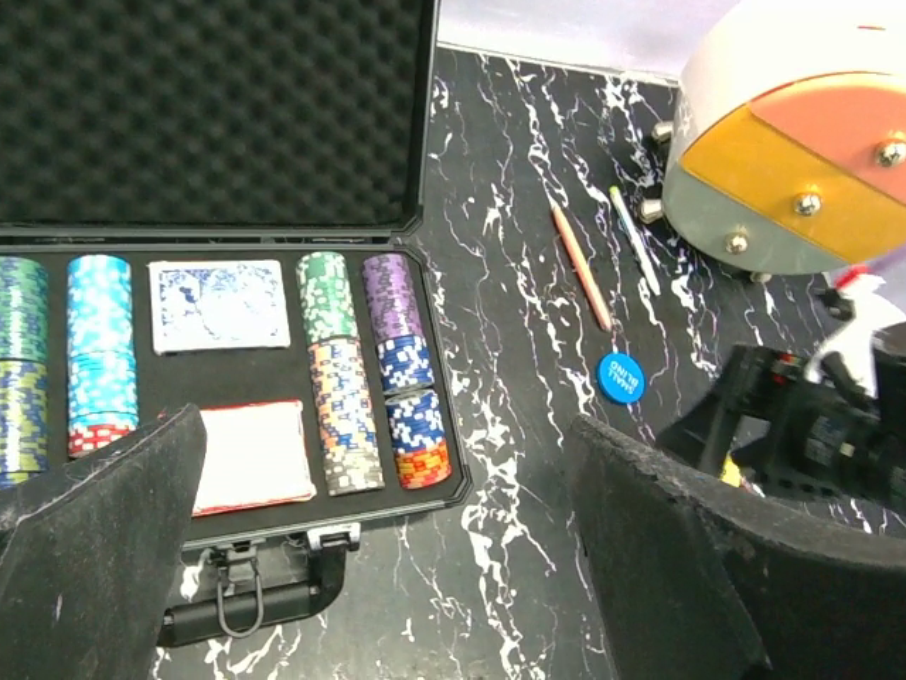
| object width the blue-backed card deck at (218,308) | 8.9 cm |
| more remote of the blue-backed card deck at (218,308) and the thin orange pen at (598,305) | the thin orange pen |
